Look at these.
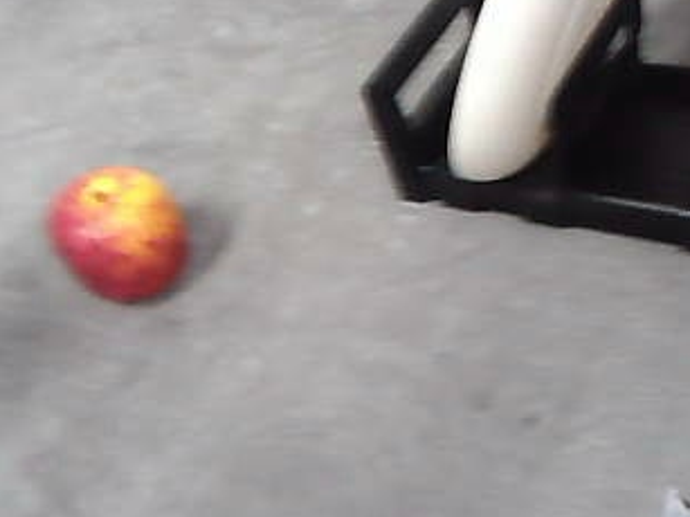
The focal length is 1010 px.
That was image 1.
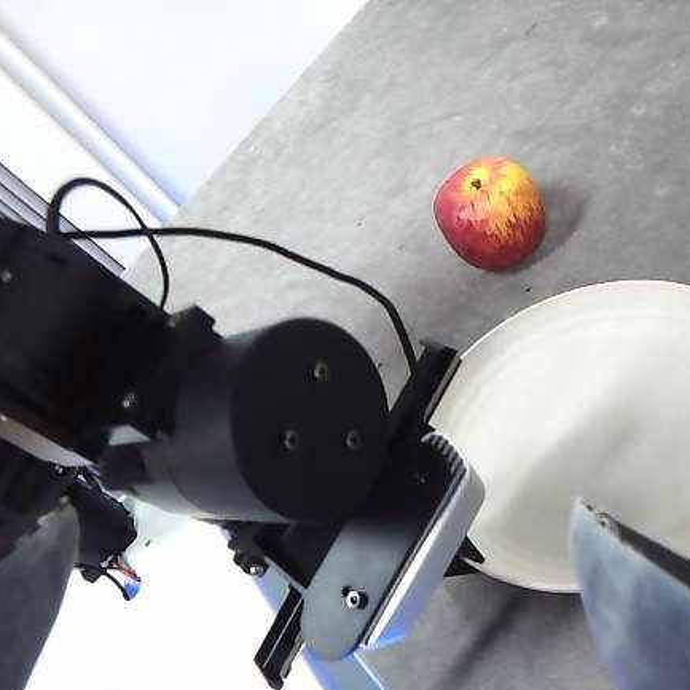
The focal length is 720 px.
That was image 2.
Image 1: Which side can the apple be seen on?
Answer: Left
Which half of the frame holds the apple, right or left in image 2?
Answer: Right
